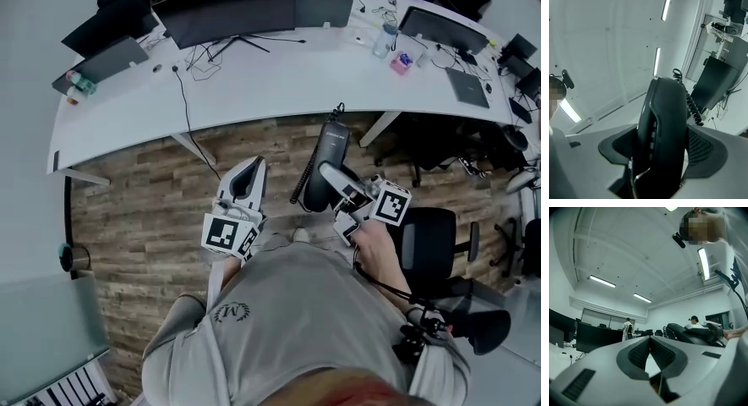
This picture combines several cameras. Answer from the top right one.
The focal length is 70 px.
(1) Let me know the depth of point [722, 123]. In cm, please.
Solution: About 54.3 cm
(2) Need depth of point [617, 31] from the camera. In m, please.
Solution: About 1.435 m
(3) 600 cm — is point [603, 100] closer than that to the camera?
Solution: Yep
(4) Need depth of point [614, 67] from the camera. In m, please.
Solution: About 2.214 m
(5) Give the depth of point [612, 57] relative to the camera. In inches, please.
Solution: About 76.2 in
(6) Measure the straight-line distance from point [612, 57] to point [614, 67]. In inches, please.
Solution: About 14.3 in
